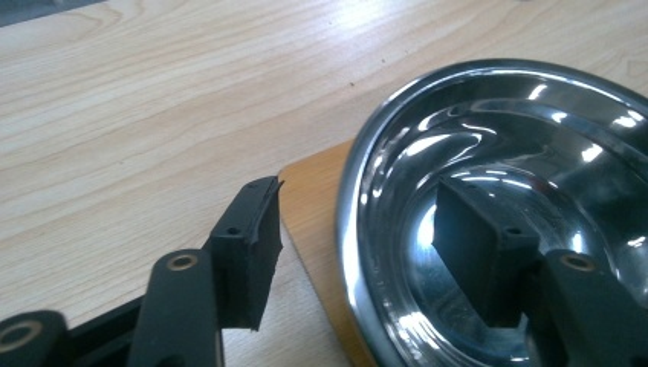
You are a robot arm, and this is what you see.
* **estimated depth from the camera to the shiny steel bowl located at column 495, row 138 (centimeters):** 12.1
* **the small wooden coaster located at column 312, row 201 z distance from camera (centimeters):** 14.8
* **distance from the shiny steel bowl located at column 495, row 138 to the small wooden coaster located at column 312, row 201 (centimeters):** 7.7
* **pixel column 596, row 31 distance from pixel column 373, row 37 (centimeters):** 14.3
